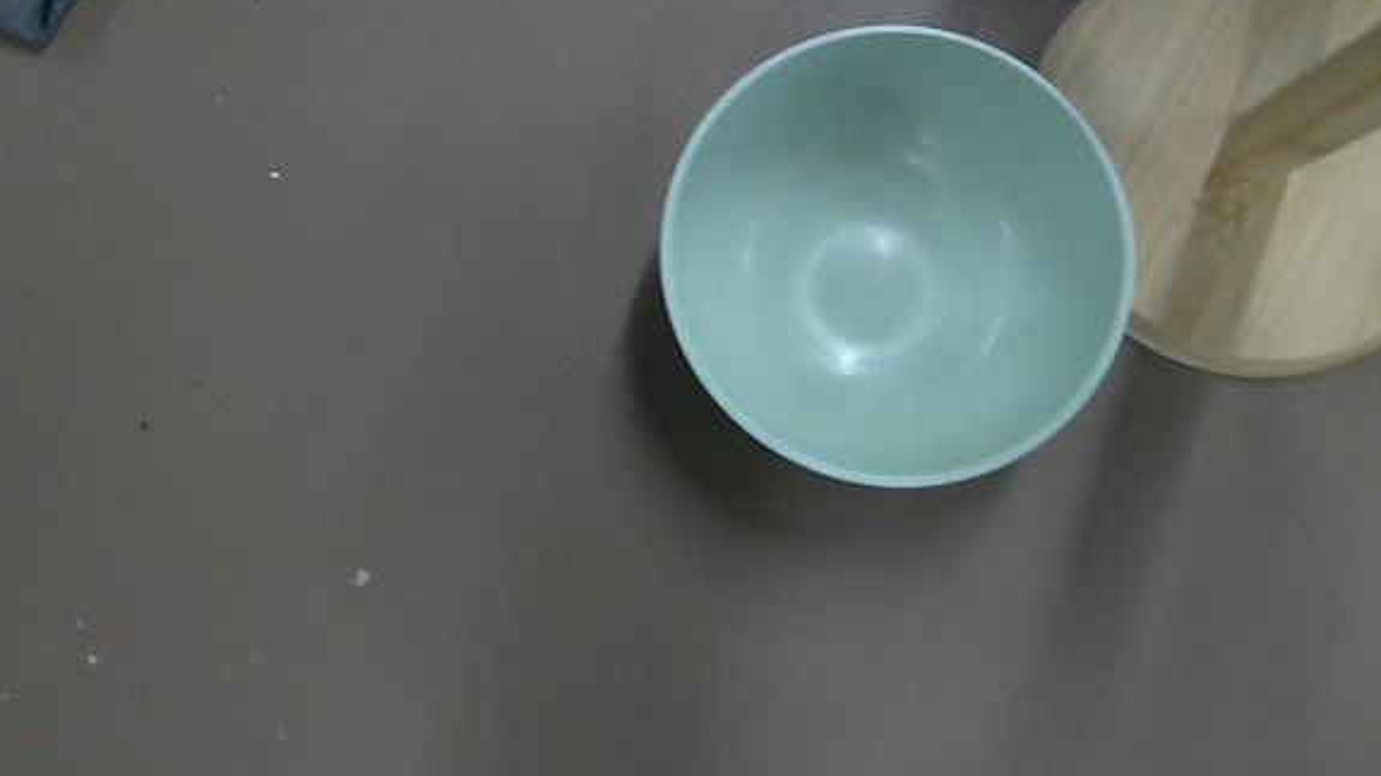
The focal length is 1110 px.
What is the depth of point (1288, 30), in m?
0.38
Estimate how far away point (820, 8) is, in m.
0.39
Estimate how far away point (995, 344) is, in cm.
34.9
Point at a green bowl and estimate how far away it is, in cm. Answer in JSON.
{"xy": [899, 224], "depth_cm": 36.6}
